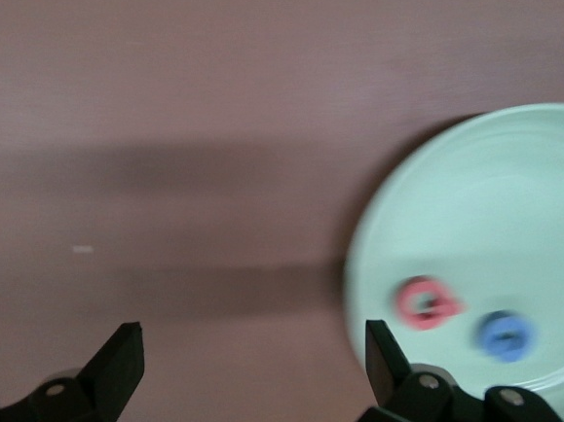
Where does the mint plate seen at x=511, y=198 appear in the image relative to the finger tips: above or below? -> The mint plate seen at x=511, y=198 appears above the finger tips in the image.
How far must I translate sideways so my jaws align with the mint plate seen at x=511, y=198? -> That's 5.9 inches right.
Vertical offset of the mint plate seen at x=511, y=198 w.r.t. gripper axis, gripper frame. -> That's 1.9 inches up, gripper frame.
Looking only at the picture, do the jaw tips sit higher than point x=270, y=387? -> Yep.
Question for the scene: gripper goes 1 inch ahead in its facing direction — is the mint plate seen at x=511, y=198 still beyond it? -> yep
